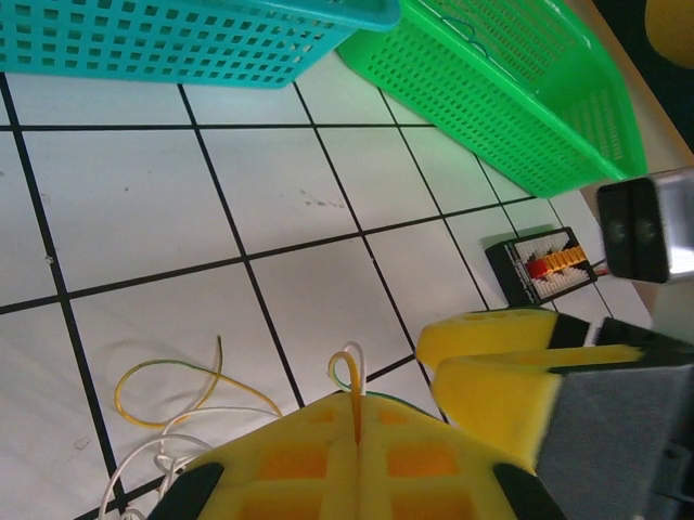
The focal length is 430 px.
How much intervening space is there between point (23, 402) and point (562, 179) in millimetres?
475

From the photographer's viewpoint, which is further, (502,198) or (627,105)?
(627,105)

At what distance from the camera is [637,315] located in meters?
0.518

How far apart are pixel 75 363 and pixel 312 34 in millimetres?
235

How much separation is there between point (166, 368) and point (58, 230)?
0.092 m

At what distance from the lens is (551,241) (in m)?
0.444

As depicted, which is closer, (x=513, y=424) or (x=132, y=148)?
(x=513, y=424)

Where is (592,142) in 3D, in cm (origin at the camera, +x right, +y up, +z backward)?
(29.1, 14.1, -50.0)

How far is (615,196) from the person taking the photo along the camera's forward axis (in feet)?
0.573

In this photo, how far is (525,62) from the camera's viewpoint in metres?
0.568

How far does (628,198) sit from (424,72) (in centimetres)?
25.5

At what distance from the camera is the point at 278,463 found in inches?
2.78

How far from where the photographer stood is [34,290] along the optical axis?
0.205 metres

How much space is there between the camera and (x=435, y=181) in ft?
1.341

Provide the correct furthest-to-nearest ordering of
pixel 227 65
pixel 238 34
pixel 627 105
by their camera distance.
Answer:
1. pixel 627 105
2. pixel 227 65
3. pixel 238 34

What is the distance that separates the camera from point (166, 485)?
20.1 centimetres

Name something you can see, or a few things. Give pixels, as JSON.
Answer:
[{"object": "yellow wire", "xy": [352, 367]}]

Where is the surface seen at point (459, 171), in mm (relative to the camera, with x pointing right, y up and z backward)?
(116, 93, -437)
